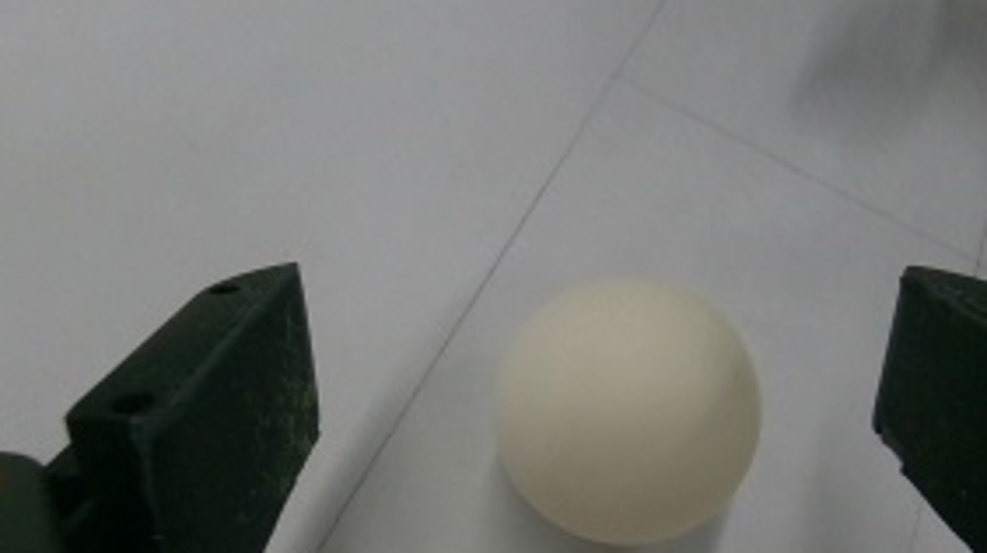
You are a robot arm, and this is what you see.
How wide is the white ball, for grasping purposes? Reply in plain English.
It's about 37 millimeters across.

